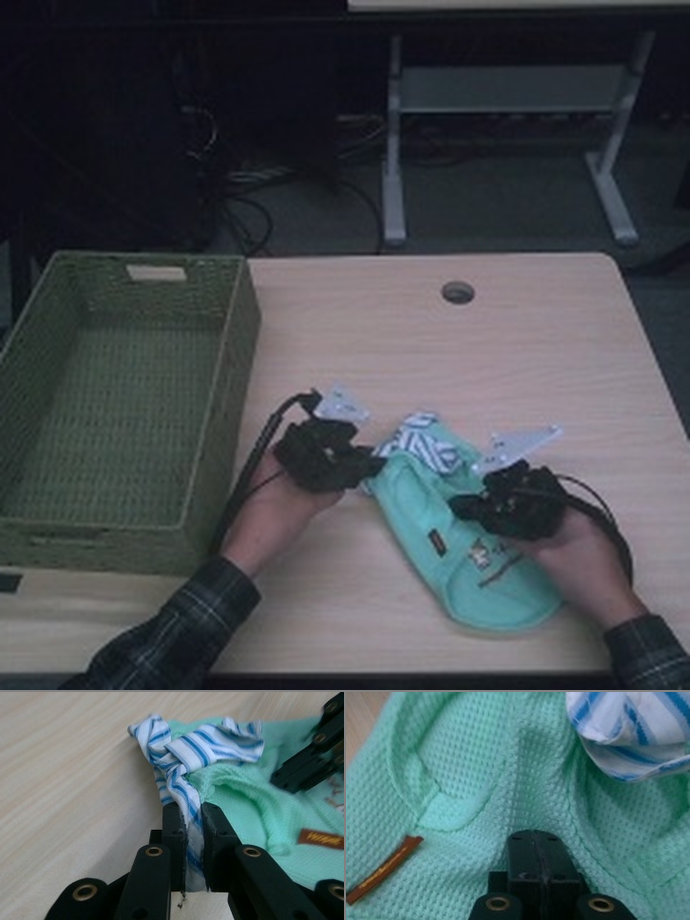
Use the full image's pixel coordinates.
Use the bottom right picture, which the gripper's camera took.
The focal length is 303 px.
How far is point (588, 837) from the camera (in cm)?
9.9
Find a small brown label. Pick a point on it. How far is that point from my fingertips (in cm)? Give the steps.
Where the fingertips would meet: at (525, 855), depth ≈ 11.2 cm
Small brown label: at (381, 869), depth ≈ 9.9 cm
Ahead = object depth - fingertip depth = 9.9 - 11.2 = -1.3 cm
Right of the fingertips ≈ -4.8 cm
Down from the fingertips ≈ 0.4 cm
Total distance = sqrt(ahead^2 + right^2 + down^2) = sqrt((-1.3)^2 + (-4.8)^2 + 0.4^2) = 5.0 cm
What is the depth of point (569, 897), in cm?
7.4
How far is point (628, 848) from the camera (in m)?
0.099
